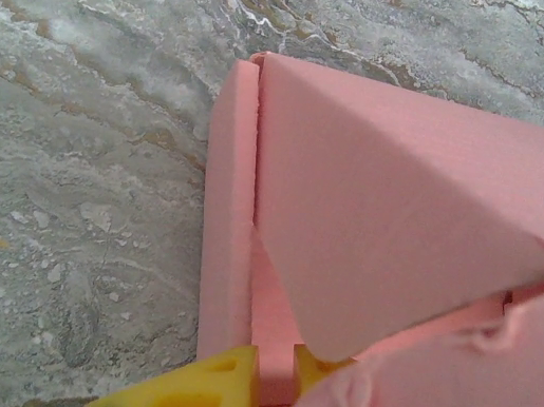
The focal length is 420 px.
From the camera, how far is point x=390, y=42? 199 mm.
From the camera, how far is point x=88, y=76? 138 mm.
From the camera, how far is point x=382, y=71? 193 mm.
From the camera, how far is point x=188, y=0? 160 mm.
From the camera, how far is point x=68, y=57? 137 mm.
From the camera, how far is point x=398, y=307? 59 mm.
